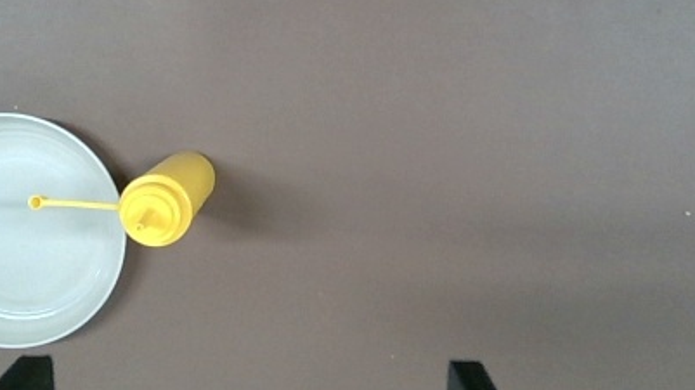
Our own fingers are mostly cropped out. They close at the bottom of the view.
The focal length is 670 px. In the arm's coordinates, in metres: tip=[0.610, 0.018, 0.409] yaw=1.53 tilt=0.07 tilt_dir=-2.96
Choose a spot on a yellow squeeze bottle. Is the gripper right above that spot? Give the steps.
Yellow squeeze bottle: at (160, 205)
Spot straight below the gripper: (291, 178)
Offset right in the image ≈ -0.080 m
Offset up in the image ≈ 0.001 m
Image right, in the arm's axes = (cos(yaw), sin(yaw)) = (cos(1.53), sin(1.53)) = (0.041, 0.999)
Image up, in the arm's axes = (-sin(yaw), cos(yaw)) = (-0.999, 0.041)
Move = offset right × image right + offset up × image up = -0.080 × (0.041, 0.999) + 0.001 × (-0.999, 0.041) = (-0.004, -0.080) m
Goal = tip + move = (0.610, 0.018) + (-0.004, -0.080) = (0.606, -0.062) m
Length of the move = √((-0.004)² + (-0.080)²) = 0.080 m
Lined up (within 0.02 m)? 0.080 ≥ 0.02, so no
